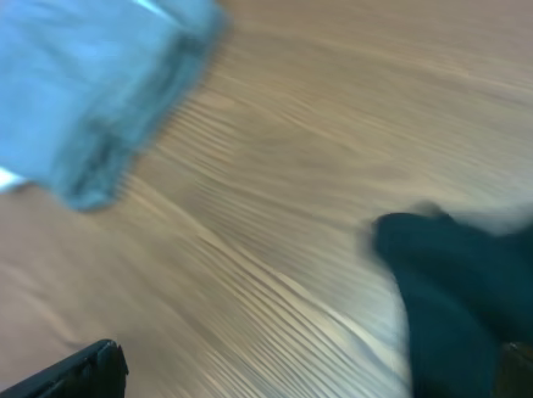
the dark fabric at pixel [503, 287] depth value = 257 mm.
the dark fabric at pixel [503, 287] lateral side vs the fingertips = Right.
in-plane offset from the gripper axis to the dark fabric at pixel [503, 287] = Right 126 mm, then down 77 mm.
